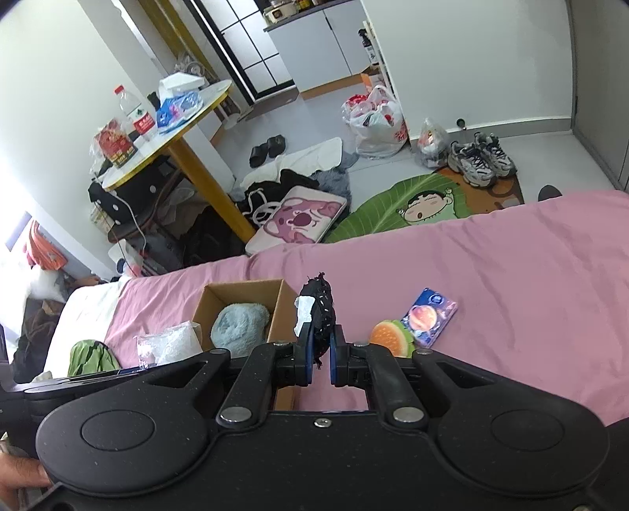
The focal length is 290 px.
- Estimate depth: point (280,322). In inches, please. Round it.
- approx. 15 in
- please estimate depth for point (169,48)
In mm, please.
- approx. 2129 mm
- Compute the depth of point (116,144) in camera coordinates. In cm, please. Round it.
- approx. 71 cm
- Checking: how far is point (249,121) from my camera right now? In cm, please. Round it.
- approx. 259 cm
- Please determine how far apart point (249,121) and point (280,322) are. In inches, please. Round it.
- approx. 107 in
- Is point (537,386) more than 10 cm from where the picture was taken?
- yes
